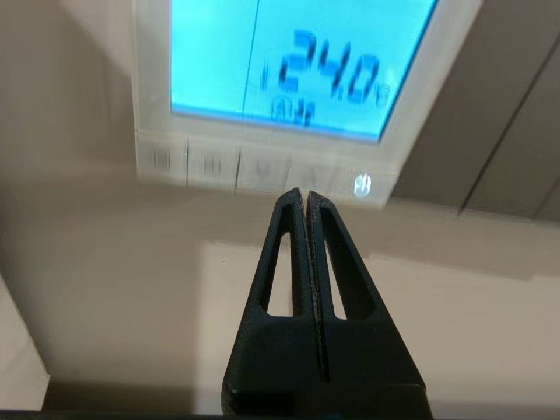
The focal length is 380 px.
Tell me the distance between the camera and the point at (38, 324). Give it in mm. A rough figure will do.

201 millimeters

Of the point at (291, 37) and the point at (410, 152), which is a longer way from the camera?

The point at (410, 152)

Quick sanity check: the point at (350, 114) more than 78 millimeters out from the camera? Answer yes or no.

Yes

Judging by depth only, is the point at (156, 154) nearer to the viewer than the point at (63, 311)? Answer yes or no.

Yes

